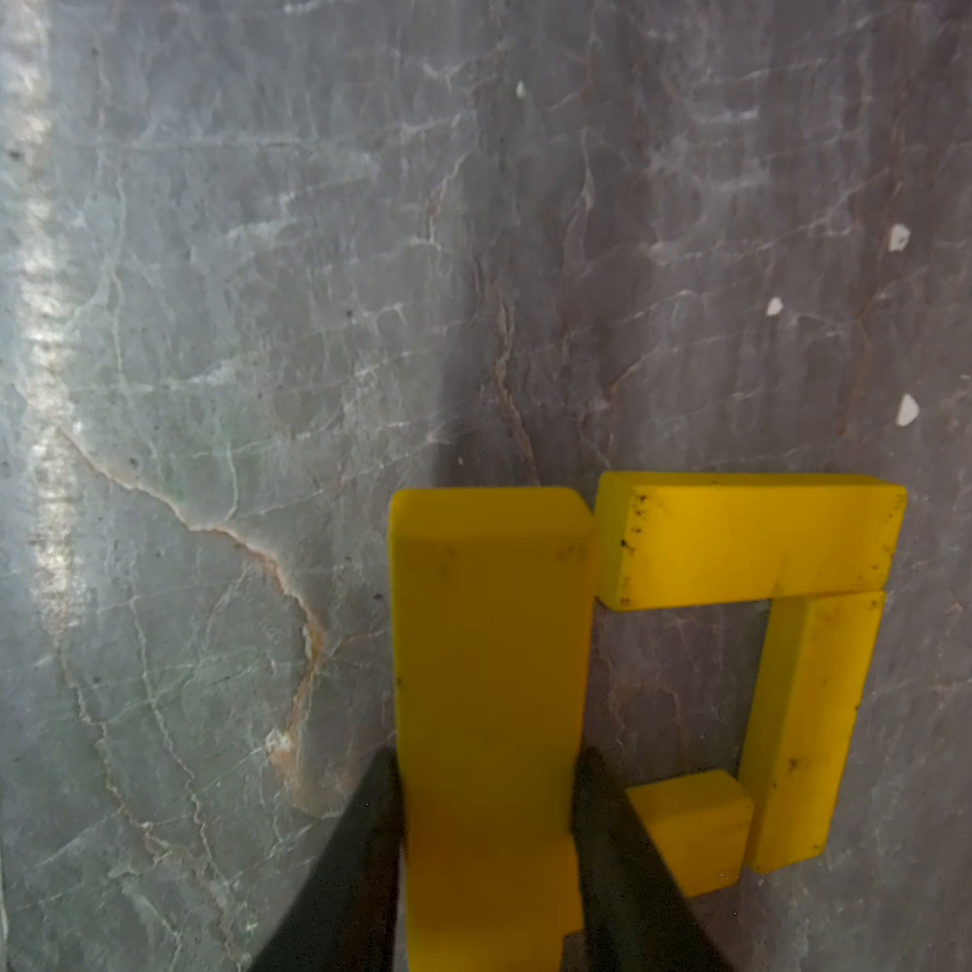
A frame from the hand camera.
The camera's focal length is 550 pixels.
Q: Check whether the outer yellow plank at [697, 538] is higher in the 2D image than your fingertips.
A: yes
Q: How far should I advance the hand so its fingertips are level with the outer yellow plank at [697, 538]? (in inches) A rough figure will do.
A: 2 inches
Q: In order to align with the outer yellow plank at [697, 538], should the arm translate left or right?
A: right
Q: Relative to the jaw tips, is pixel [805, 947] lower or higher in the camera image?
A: lower
